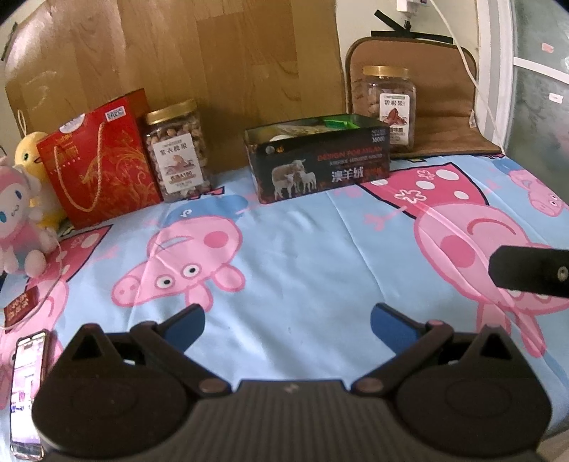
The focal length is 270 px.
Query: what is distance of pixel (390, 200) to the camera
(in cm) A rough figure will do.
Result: 31
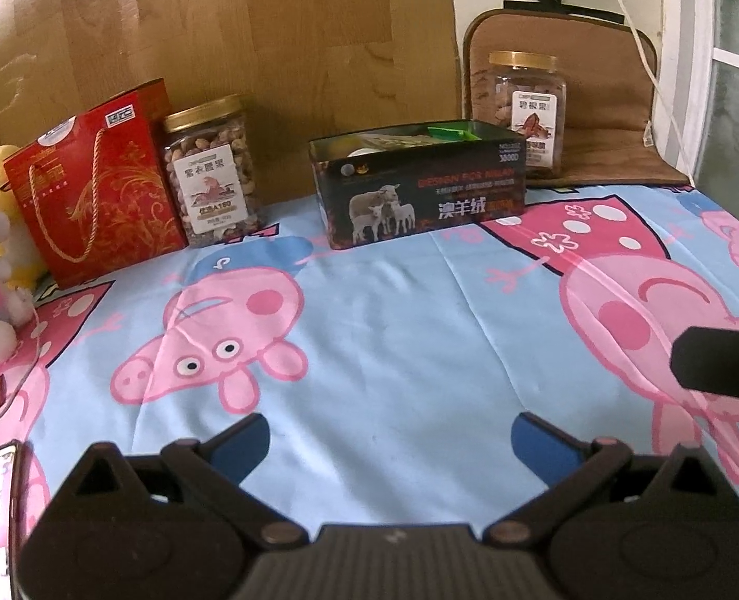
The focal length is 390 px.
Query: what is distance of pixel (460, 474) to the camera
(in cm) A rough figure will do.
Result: 16
